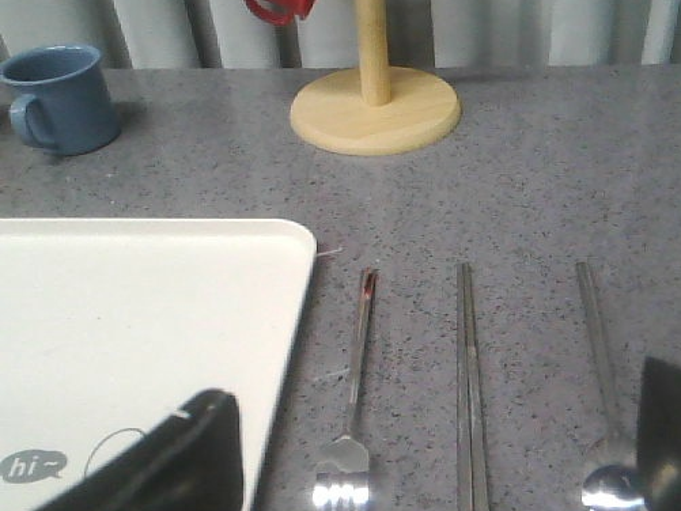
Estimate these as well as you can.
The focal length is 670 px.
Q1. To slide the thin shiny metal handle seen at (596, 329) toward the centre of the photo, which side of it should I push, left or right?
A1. right

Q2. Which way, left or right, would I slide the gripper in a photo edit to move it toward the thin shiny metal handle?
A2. right

